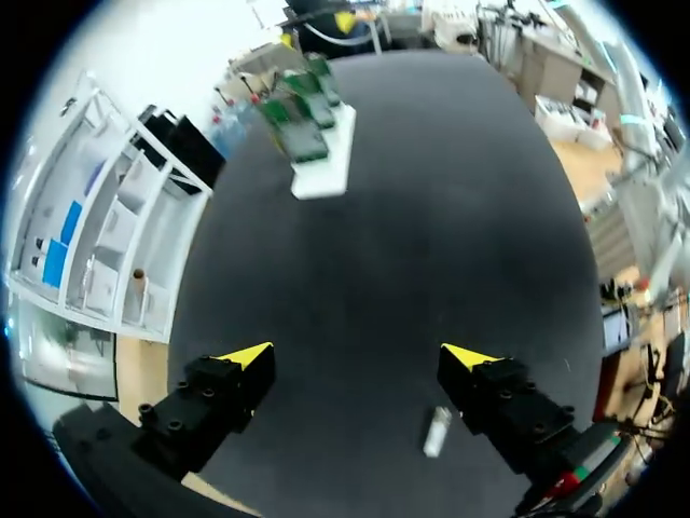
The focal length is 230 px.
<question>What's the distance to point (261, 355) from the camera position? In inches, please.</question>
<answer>Point (261, 355) appears at a camera distance of 3.7 inches.</answer>
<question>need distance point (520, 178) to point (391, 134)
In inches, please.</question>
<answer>The real-world distance between point (520, 178) and point (391, 134) is approximately 8.6 inches.</answer>
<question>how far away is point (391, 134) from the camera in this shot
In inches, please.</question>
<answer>Relative to the camera, point (391, 134) sits at a depth of 13.2 inches.</answer>
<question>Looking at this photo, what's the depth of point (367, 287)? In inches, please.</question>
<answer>From the look of it, point (367, 287) is 9.8 inches from the camera.</answer>
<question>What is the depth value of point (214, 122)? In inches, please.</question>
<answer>In this image, the depth of point (214, 122) is roughly 53.3 inches.</answer>
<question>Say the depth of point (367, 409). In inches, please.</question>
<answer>Looking through the camera, point (367, 409) is about 7.9 inches away.</answer>
